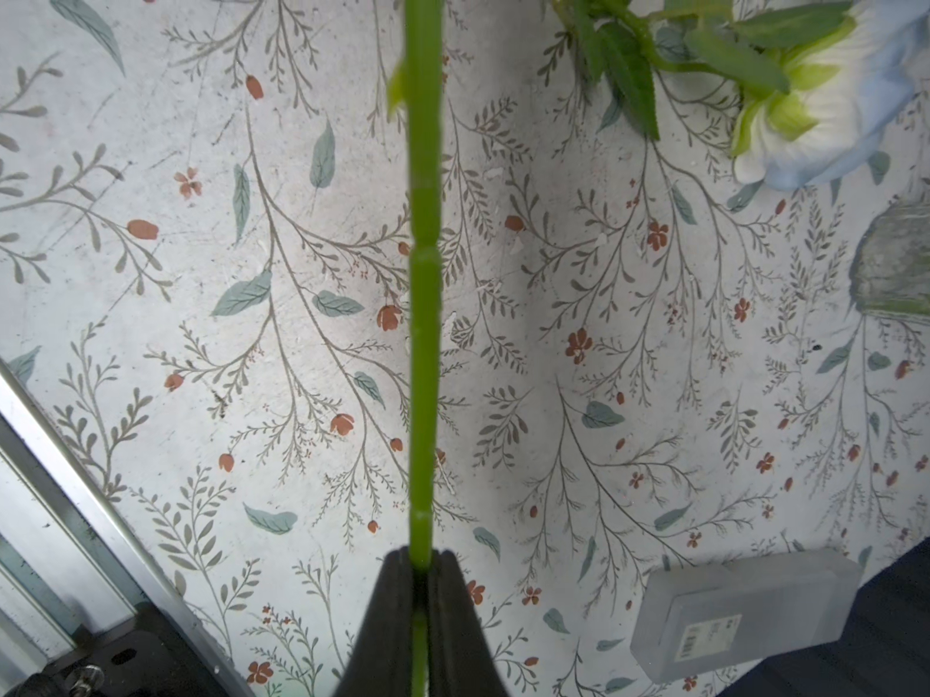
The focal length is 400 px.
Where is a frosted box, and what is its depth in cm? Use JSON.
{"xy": [762, 607], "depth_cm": 30.2}
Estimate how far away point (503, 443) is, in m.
0.236
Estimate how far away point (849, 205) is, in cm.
26.8
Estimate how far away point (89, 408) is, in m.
0.173
